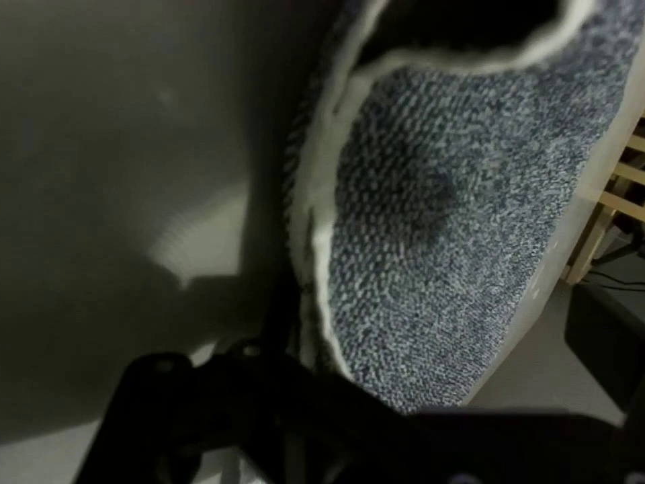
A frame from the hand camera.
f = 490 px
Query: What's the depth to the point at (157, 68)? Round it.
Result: That's 9 cm.
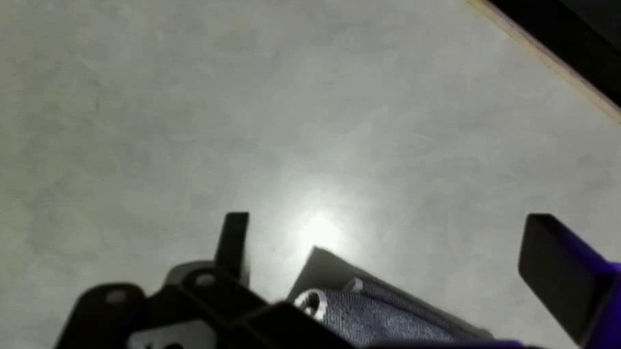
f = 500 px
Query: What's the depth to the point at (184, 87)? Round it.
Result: That's 46 cm.
